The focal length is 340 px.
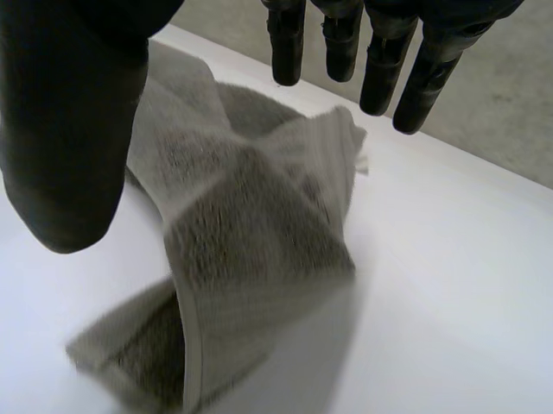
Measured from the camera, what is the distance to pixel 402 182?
40.5 cm

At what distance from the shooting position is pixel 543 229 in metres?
0.414

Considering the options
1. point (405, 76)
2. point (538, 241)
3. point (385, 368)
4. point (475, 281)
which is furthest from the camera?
point (405, 76)

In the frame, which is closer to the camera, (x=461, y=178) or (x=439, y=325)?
(x=439, y=325)

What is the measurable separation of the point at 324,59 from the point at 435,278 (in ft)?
1.838

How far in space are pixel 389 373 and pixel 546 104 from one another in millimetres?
621

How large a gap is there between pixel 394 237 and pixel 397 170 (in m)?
0.166

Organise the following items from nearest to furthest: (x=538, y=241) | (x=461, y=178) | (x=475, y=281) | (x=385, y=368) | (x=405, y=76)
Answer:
(x=385, y=368)
(x=475, y=281)
(x=538, y=241)
(x=461, y=178)
(x=405, y=76)

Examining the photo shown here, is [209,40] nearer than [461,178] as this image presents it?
No

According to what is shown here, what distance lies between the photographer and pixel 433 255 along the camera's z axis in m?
0.287

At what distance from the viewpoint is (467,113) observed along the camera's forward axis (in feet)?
2.076

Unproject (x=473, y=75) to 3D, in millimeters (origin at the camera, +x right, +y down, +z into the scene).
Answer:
(360, -232, 605)

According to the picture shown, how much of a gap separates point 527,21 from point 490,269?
0.489 meters

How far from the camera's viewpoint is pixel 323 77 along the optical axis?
0.713 m

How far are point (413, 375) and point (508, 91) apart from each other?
1.968 ft

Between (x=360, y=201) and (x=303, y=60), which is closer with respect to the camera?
(x=360, y=201)

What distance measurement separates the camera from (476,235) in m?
0.338

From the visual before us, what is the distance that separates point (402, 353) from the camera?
0.671 feet

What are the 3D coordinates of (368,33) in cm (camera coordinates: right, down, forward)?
(18.1, -32.6, 64.4)

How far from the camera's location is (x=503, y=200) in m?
0.458

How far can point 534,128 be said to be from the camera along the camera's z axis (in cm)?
60.0

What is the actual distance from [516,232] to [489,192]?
0.358 ft

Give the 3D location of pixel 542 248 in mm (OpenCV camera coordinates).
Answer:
(288, 48, 362)
